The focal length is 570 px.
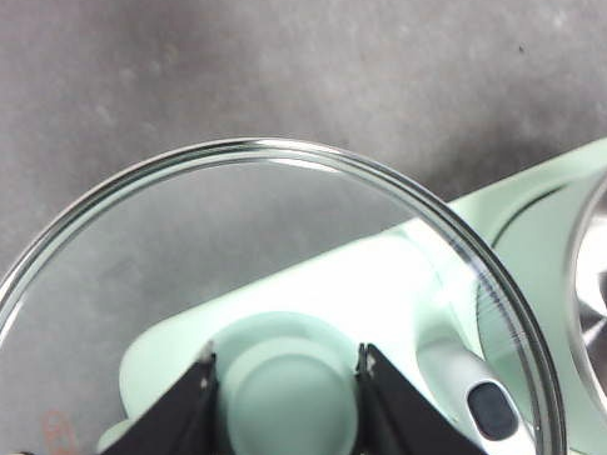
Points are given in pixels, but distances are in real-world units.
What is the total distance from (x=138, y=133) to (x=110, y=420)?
0.179 metres

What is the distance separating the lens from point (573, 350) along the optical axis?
0.759 feet

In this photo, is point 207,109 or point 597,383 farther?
point 207,109

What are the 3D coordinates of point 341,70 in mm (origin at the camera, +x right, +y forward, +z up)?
(26, 396, 109)

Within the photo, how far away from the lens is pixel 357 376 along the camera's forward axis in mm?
115

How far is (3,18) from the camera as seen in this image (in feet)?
1.226

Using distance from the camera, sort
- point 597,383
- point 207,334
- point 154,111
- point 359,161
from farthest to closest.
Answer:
point 154,111 > point 207,334 > point 597,383 > point 359,161

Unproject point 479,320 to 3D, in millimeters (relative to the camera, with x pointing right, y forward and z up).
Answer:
(83, 270, -44)

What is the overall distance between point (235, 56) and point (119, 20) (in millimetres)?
82

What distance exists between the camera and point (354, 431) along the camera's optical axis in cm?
10.6

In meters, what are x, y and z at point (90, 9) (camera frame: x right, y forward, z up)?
(-0.143, 0.383, 0.147)

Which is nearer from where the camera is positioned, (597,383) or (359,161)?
(359,161)

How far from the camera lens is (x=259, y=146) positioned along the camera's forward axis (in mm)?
160

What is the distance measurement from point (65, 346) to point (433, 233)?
251 mm

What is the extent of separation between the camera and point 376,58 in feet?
1.317

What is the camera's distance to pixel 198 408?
0.097m

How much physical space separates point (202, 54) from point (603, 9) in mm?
299

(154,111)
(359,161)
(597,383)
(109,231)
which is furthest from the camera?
(154,111)

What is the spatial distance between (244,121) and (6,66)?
0.517 ft

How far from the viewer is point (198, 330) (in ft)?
0.878

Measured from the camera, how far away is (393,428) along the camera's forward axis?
90mm

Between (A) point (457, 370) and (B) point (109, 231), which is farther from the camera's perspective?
(B) point (109, 231)

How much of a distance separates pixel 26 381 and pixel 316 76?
0.867ft
